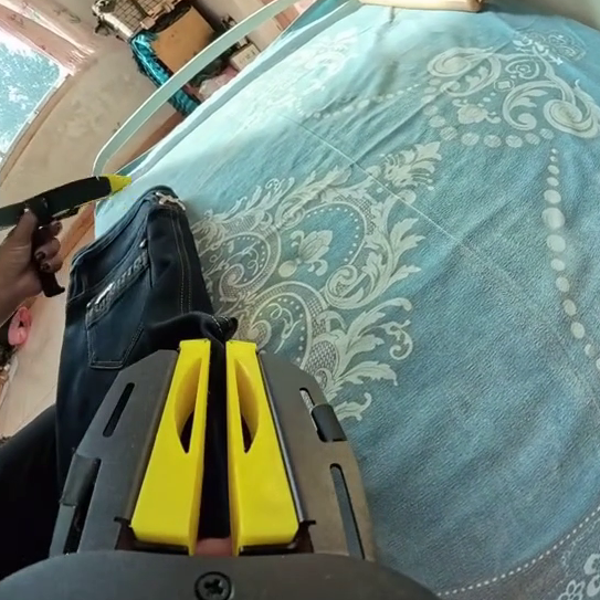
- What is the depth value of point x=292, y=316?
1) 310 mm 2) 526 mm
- 1) 310 mm
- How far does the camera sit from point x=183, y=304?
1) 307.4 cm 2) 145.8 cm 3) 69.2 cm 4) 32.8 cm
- 4) 32.8 cm
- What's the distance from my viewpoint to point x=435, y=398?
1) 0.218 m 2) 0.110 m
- 1) 0.218 m
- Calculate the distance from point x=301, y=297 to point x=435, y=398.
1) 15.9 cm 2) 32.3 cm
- 1) 15.9 cm
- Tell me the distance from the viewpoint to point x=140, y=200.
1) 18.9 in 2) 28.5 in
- 1) 18.9 in
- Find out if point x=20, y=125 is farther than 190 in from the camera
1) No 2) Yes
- 1) No
